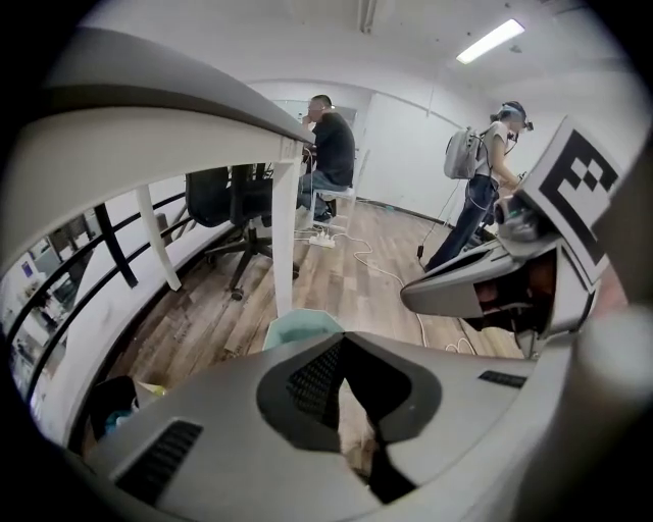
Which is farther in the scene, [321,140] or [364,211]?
[364,211]

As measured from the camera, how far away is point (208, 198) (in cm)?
49.1

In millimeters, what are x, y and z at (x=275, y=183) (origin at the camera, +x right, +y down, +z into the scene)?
(-145, -173, 323)

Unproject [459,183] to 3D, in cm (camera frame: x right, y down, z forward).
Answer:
(253.8, -155.3, 254.3)

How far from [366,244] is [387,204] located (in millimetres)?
1919

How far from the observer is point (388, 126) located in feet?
7.25

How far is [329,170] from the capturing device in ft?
3.86

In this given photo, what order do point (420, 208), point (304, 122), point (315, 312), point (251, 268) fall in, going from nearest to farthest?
1. point (315, 312)
2. point (251, 268)
3. point (304, 122)
4. point (420, 208)

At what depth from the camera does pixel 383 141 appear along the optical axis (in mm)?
2365

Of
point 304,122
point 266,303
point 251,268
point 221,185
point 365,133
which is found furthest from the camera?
point 365,133

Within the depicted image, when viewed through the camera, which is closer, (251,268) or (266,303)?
(266,303)

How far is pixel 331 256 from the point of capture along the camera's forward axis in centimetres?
119.7

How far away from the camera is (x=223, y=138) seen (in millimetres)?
96

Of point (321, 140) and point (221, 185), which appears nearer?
point (221, 185)

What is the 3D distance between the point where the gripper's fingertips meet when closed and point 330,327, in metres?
0.39

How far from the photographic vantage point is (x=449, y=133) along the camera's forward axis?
206.5cm

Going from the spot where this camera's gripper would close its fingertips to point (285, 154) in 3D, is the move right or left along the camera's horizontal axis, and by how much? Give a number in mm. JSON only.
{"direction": "left", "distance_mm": 106}

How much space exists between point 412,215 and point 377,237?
1902 millimetres

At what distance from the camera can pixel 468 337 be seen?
74.4cm

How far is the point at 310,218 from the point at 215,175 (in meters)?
1.02

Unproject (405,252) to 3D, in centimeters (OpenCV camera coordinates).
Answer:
(70.3, -4.7, 153.4)

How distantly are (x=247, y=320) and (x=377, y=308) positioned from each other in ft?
2.27

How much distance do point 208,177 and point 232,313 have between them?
0.62m

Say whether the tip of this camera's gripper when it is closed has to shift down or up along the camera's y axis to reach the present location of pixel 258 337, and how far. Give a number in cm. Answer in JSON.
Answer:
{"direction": "down", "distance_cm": 30.2}

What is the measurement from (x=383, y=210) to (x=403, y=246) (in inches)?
54.15

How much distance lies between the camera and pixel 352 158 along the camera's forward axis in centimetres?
119.3

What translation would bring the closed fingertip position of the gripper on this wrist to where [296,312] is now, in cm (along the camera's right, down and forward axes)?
(-13.5, 11.6, 33.3)
